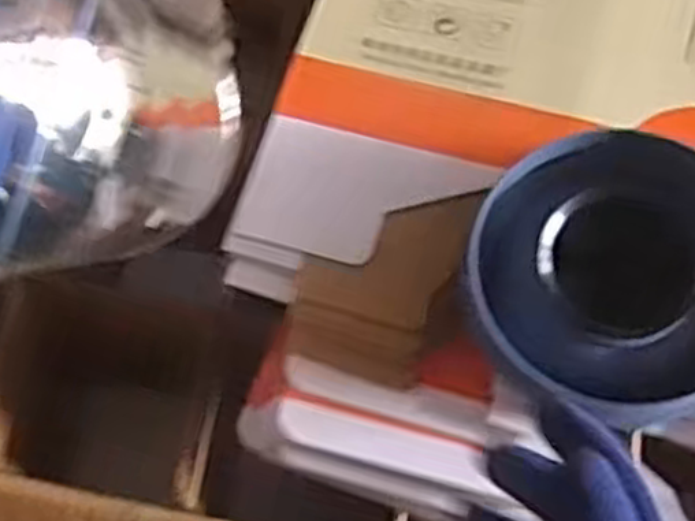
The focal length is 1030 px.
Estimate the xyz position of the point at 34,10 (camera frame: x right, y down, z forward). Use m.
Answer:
(-0.098, -0.078, 0.323)

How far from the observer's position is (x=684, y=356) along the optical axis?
1.462 feet

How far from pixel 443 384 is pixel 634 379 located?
0.308ft

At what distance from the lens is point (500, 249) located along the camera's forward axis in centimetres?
46.3

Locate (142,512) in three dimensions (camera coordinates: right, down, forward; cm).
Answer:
(-10.8, 13.4, 53.2)

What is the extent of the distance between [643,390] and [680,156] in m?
0.10

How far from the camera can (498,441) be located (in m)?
0.39

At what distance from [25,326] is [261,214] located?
0.27 meters

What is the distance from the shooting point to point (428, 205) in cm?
50.7

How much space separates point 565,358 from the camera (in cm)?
45.1

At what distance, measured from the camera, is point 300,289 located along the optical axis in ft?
1.64

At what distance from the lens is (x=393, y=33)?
0.55 meters

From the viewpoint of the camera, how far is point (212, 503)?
0.73 meters

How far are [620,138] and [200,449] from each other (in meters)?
0.29

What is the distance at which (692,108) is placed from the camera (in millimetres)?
519

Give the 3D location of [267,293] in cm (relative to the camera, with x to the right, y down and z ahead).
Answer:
(-4.1, 1.7, 51.6)
